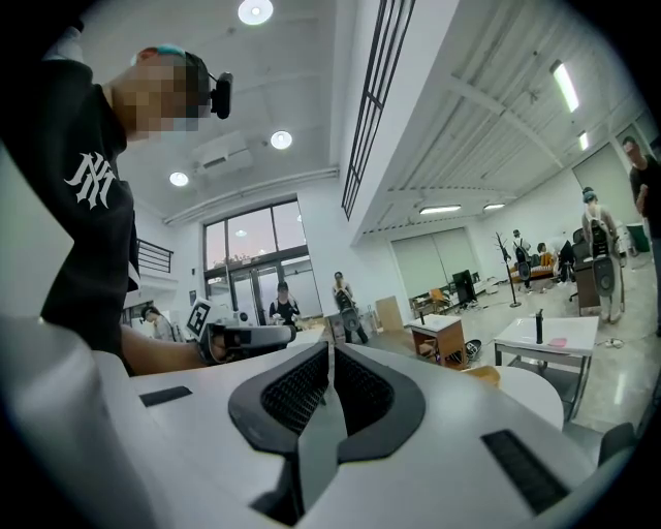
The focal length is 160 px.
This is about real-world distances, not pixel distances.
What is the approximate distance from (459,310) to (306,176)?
5.945 metres

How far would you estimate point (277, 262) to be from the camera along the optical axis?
4.466 meters

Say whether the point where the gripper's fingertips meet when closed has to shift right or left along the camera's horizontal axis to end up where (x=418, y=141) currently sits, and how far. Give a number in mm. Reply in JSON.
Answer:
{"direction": "right", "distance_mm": 1087}

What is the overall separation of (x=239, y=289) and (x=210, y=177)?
359.0 centimetres

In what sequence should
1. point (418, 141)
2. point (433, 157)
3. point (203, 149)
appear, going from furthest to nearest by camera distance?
point (203, 149), point (433, 157), point (418, 141)

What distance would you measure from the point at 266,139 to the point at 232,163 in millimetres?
1190

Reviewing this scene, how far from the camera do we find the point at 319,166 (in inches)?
168.61

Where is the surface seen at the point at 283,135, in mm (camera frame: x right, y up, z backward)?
(-1156, 3276, -3024)

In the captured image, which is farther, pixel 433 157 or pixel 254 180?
pixel 254 180

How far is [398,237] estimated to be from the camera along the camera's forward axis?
456.0cm

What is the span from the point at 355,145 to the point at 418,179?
4.229 feet

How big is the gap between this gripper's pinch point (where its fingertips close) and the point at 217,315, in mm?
231

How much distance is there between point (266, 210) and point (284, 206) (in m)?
0.604

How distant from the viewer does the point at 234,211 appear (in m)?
4.451

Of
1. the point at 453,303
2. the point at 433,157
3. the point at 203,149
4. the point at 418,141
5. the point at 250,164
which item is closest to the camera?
the point at 418,141

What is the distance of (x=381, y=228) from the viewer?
444.2 centimetres

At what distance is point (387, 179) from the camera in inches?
70.50

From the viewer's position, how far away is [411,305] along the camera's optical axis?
13.814ft

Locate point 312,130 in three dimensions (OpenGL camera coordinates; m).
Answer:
(-0.541, 4.047, -3.621)

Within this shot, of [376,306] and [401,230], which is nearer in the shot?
[376,306]

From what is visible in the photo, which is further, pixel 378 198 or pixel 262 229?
pixel 262 229

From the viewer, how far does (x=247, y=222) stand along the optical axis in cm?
467.3

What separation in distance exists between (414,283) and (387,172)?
143.66 inches

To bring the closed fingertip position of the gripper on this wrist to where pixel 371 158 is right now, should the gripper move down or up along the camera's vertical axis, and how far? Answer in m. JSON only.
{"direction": "up", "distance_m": 1.588}

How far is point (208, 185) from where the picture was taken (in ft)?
13.055

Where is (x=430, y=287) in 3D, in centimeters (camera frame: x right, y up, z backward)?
(307.3, -52.9, -438.2)

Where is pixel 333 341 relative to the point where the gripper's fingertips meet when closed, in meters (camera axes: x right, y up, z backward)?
(0.047, -1.437, -3.025)
